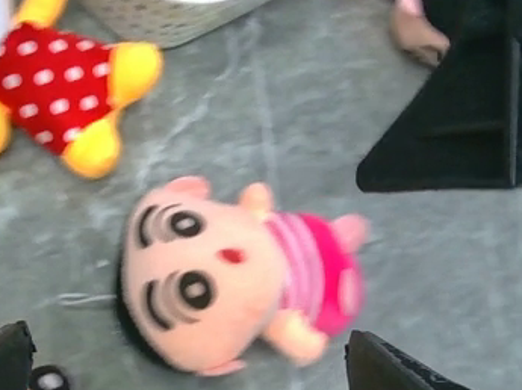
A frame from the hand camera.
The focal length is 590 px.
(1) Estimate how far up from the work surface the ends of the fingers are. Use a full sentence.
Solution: The fingertips are 9.6 inches off the work surface.
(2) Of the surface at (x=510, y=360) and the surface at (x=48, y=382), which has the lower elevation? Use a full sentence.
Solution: The one that's lower is the surface at (x=510, y=360).
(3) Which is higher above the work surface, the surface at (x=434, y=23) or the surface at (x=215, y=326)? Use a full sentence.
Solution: The one that's higher is the surface at (x=215, y=326).
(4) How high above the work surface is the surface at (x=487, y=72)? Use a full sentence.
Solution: Measured up from the work surface, the surface at (x=487, y=72) is at 9.7 inches.
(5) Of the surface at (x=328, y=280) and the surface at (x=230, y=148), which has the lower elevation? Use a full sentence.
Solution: Of the surface at (x=328, y=280) and the surface at (x=230, y=148), the surface at (x=230, y=148) is lower.
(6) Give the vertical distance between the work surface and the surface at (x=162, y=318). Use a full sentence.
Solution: Relative to the work surface, the height of the surface at (x=162, y=318) is 3.0 inches.
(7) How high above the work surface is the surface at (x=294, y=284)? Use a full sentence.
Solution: Measured up from the work surface, the surface at (x=294, y=284) is at 2.7 inches.
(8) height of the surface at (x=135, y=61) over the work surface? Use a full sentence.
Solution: The surface at (x=135, y=61) is 2.7 inches above the work surface.
